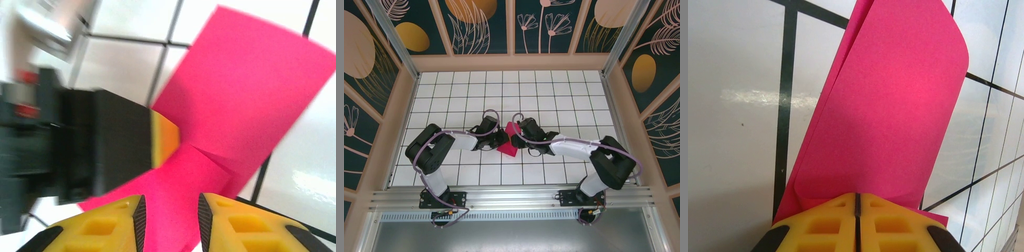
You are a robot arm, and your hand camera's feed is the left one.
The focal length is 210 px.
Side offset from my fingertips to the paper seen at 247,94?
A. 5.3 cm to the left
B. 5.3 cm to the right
B.
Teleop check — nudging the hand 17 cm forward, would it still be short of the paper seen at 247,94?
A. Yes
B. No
B.
